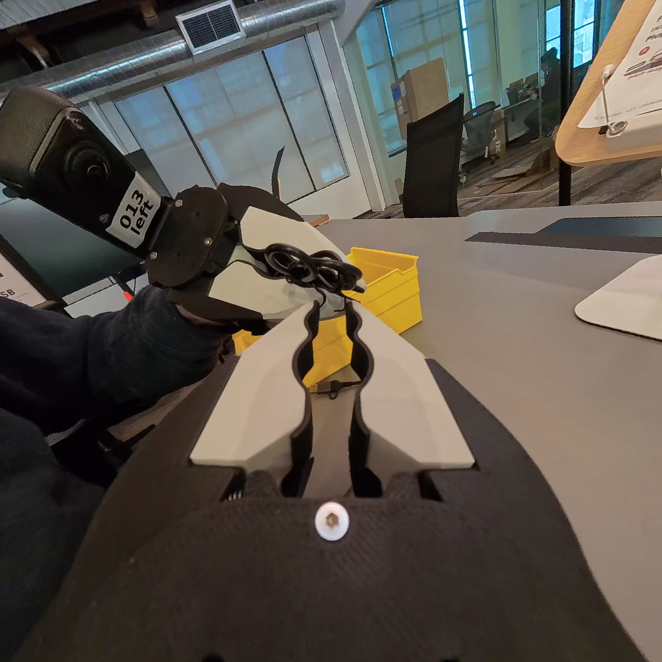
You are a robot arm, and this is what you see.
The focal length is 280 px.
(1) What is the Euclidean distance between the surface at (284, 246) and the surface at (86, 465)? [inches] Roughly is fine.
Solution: 19
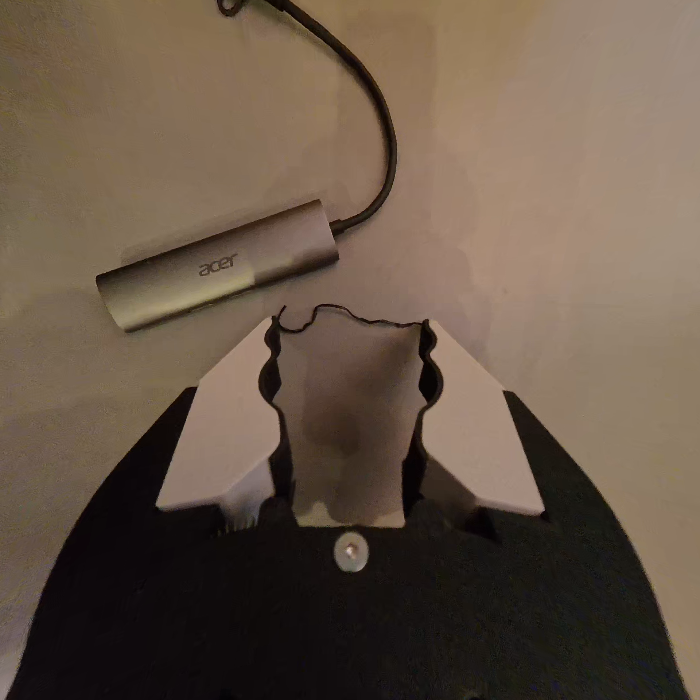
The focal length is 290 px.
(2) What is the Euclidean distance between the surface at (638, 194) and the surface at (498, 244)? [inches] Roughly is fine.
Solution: 3
